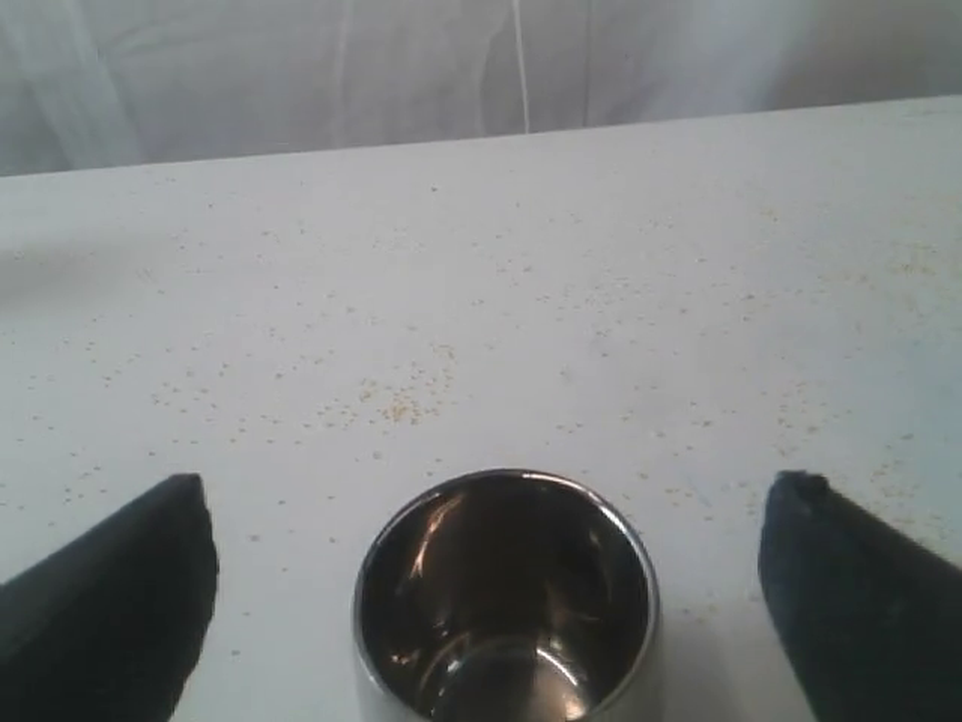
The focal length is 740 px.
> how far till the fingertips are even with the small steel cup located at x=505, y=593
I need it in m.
About 0.064 m.
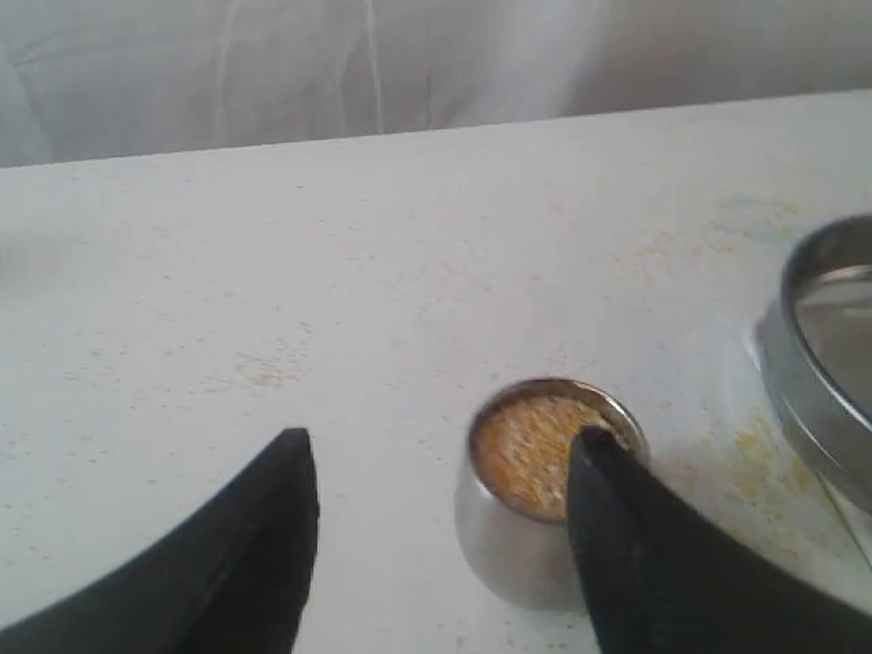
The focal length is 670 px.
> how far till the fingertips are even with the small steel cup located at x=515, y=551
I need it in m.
About 0.102 m.
